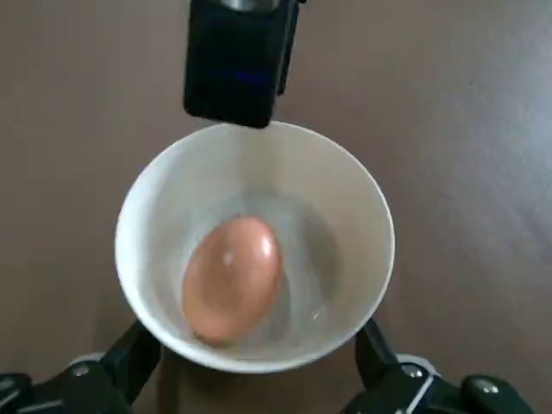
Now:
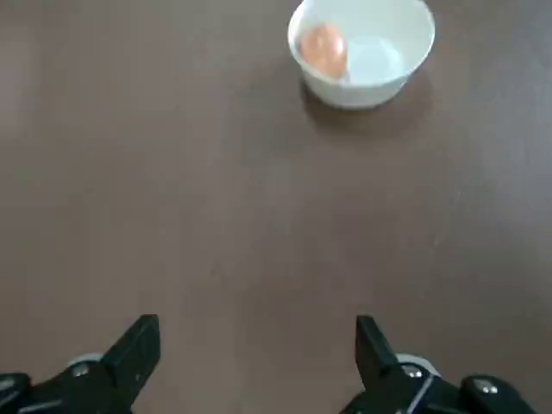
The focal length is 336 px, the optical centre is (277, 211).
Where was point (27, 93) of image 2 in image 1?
out of view
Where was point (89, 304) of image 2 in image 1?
out of view
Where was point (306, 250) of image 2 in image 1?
out of view
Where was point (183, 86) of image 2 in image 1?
out of view
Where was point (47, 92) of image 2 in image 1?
out of view
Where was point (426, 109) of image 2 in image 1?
hidden
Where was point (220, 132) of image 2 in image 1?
out of view
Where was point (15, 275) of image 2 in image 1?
out of view
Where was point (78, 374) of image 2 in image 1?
on the gripper
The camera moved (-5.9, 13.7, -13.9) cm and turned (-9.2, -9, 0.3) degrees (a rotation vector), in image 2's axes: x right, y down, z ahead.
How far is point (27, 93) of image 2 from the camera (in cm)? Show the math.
In image 1: out of view, so can't triangulate
Estimated depth ~ 35.6 cm
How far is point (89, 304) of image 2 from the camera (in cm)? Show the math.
In image 1: out of view, so can't triangulate
Estimated depth ~ 27.4 cm
